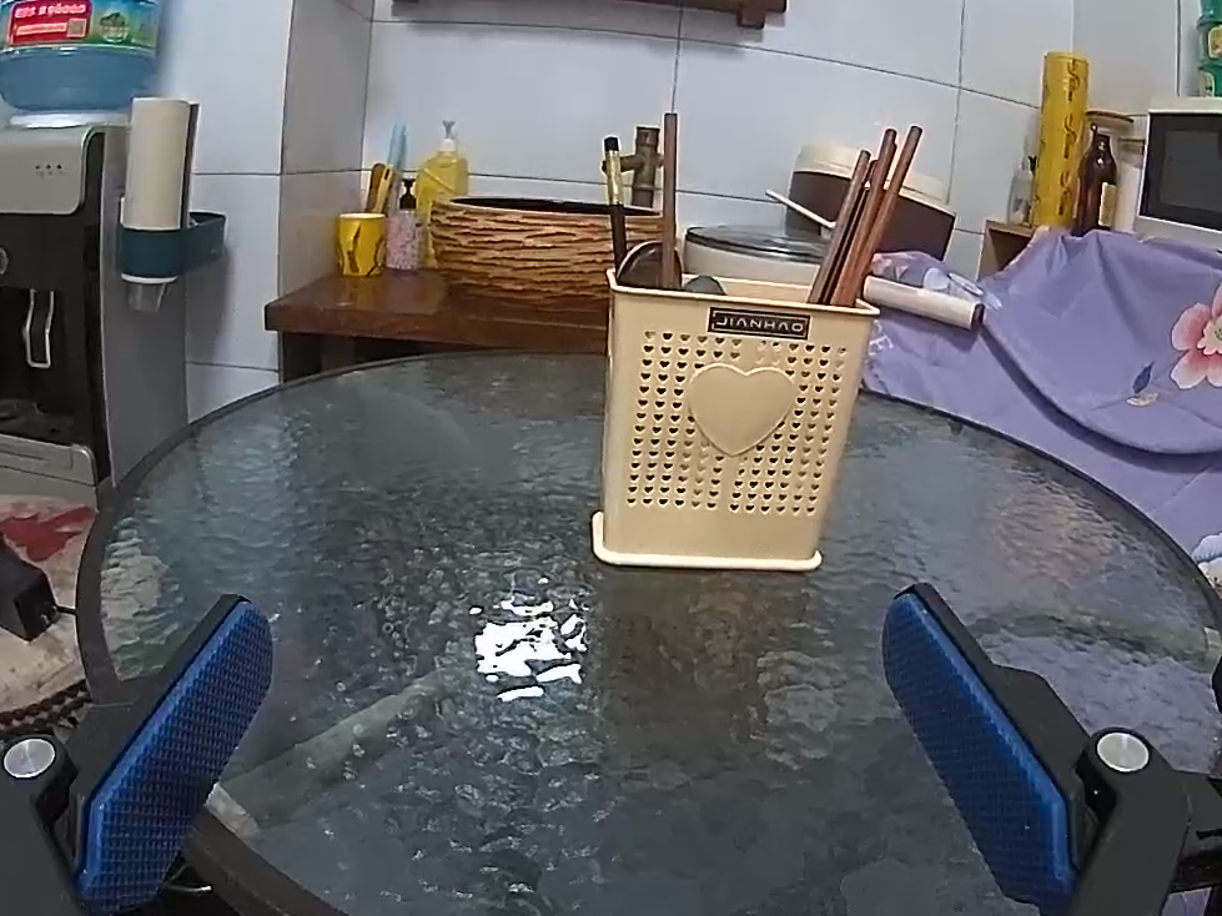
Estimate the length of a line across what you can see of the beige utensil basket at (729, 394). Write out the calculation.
Real size: about 13.3 cm
Opposite edges: (606, 416), (847, 434)
Apparent size = sqrt((847 - 606)^2 + (434 - 416)^2) = 242 px
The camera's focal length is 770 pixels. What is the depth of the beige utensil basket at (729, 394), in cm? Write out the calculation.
Distance = focal length * real size / apparent size = 770 * 13.3 / 242 = 42.3 cm
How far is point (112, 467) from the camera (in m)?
0.901
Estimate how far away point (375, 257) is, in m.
1.309
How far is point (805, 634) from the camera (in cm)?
36.4
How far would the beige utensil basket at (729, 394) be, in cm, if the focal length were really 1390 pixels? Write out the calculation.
Distance = focal length * real size / apparent size = 1390 * 13.3 / 242 = 76.4 cm
